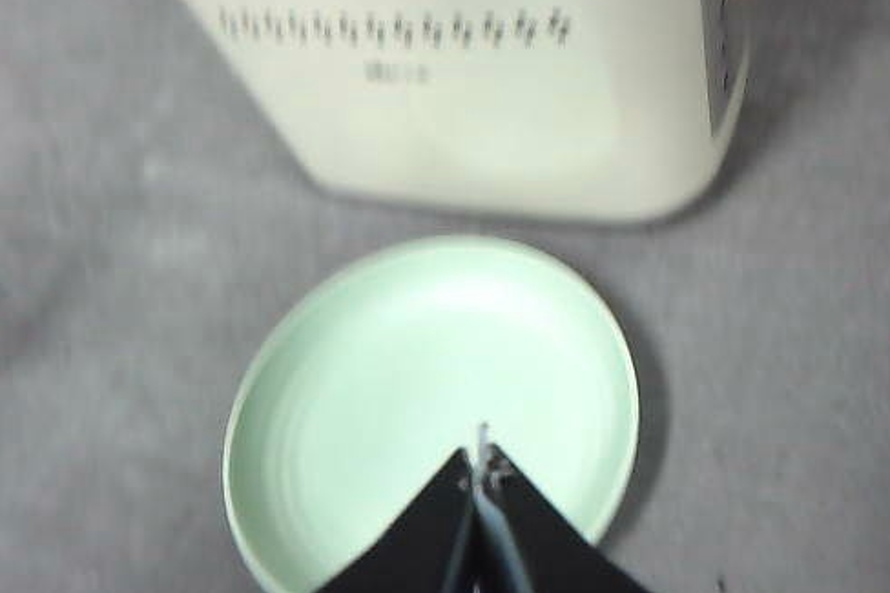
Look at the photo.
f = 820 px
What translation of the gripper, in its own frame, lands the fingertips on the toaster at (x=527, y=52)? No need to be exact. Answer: Right by 2 cm; up by 5 cm; forward by 23 cm
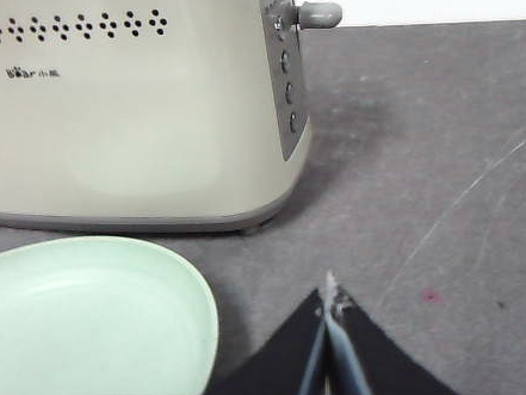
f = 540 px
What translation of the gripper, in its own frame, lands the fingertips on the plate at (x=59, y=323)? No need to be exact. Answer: Left by 15 cm; down by 10 cm; forward by 14 cm
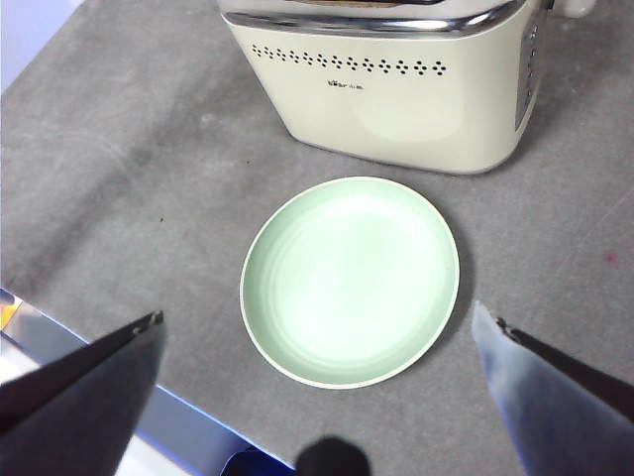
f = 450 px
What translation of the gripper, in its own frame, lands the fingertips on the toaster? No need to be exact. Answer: Right by 7 cm; up by 6 cm; forward by 23 cm
